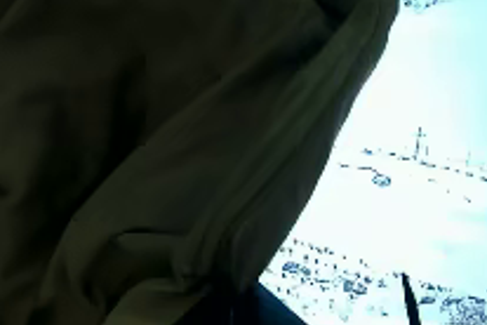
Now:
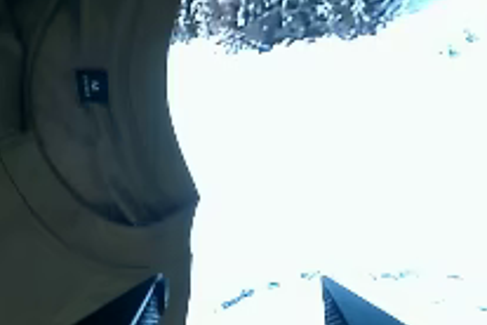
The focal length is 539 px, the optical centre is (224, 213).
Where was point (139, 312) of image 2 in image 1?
on the gripper
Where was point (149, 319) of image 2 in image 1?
on the gripper
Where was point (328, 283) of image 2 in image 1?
on the gripper
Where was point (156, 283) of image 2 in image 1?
on the gripper
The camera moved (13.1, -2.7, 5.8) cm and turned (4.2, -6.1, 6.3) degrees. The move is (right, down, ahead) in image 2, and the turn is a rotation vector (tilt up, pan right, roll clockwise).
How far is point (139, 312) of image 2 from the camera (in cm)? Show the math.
Match in image 1: it moves with the camera, so can't triangulate
Depth by eye ≈ 13.6 cm
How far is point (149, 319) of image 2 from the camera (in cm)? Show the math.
Match in image 1: it moves with the camera, so can't triangulate
Depth by eye ≈ 14.7 cm
